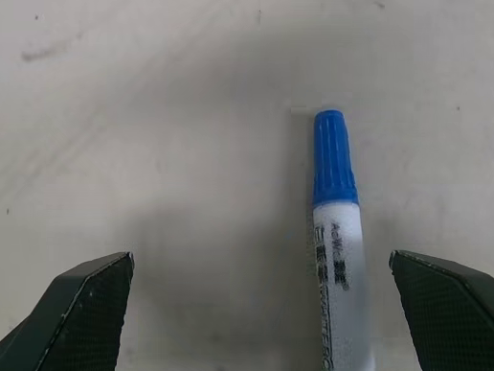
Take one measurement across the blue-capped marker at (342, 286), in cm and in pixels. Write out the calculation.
Physical size ≈ 1.2 cm
Edge pixels: (320, 288), (366, 284)
Apparent size = √((366 − 320)² + (288 − 284)²) = 46 px
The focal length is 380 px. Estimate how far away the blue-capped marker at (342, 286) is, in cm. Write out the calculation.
Depth = focal length × physical size / apparent size = 380 × 1.2 / 46 = 9.9 cm
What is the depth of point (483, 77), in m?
0.12
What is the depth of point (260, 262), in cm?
11.6
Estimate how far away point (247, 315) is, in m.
0.11
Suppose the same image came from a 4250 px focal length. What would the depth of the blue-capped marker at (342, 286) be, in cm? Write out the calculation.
Depth = focal length × physical size / apparent size = 4250 × 1.2 / 46 = 110.9 cm
